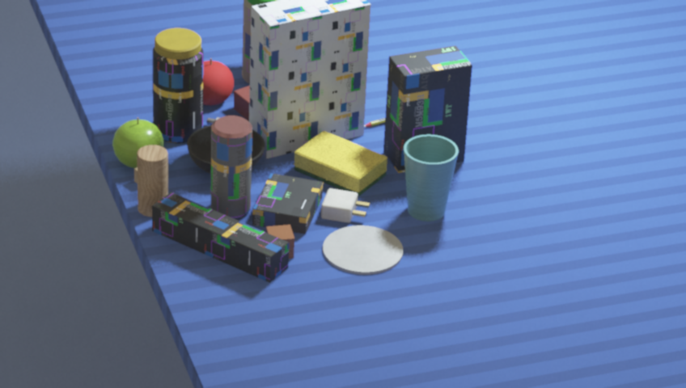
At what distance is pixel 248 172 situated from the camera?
9.676ft

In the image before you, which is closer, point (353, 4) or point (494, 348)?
point (494, 348)

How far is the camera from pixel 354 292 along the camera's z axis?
285.5 centimetres

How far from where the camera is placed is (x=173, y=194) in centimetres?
294.8

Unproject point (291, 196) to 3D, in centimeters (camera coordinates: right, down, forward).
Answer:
(-6.8, 0.4, 298.1)

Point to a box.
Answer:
[307,71]

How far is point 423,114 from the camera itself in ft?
9.997

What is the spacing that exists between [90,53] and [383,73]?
43.4cm

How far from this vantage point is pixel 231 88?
10.497 ft

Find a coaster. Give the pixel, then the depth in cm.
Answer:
(362,250), 292.6 cm

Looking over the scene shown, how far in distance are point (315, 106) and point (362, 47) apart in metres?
0.105

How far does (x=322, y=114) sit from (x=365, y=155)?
0.093 meters

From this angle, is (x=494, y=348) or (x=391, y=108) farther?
(x=391, y=108)

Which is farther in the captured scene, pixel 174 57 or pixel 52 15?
pixel 52 15

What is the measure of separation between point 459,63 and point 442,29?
397 mm

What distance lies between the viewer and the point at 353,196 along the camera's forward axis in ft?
9.828

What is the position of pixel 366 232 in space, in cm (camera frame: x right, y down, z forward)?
(3.1, 5.1, 296.0)

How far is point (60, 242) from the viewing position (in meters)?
4.151

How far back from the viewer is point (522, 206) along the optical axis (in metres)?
3.032
